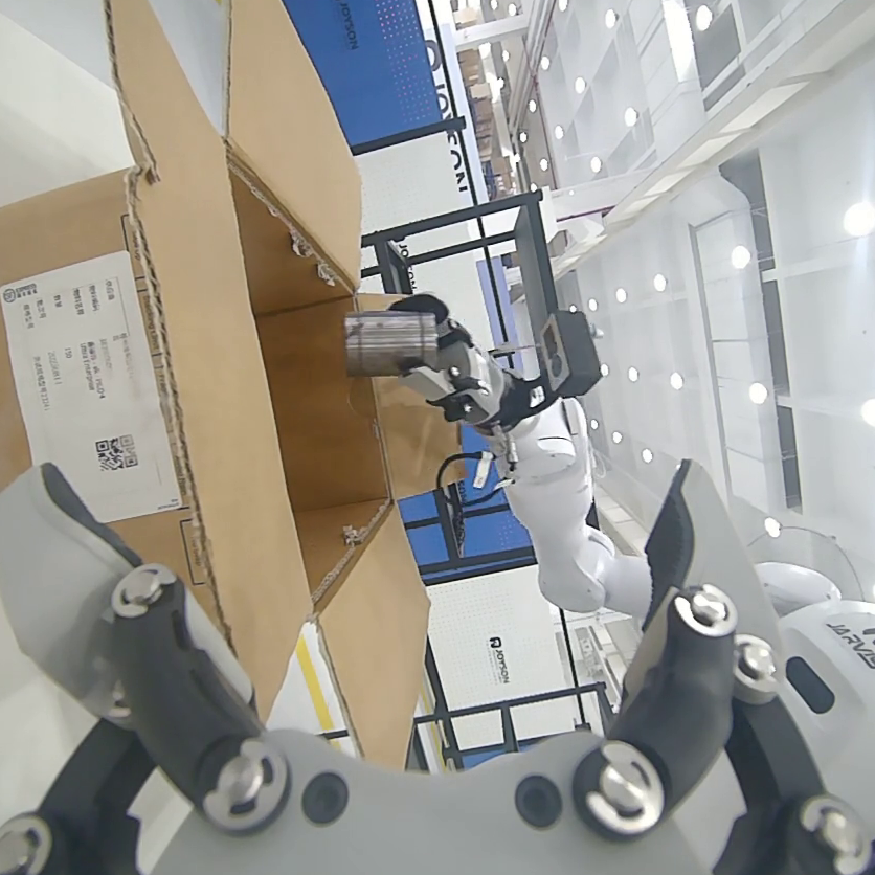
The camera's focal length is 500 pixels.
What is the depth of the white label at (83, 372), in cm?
24.7
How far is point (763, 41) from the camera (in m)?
3.79
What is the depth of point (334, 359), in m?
0.54
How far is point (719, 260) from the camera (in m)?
5.09
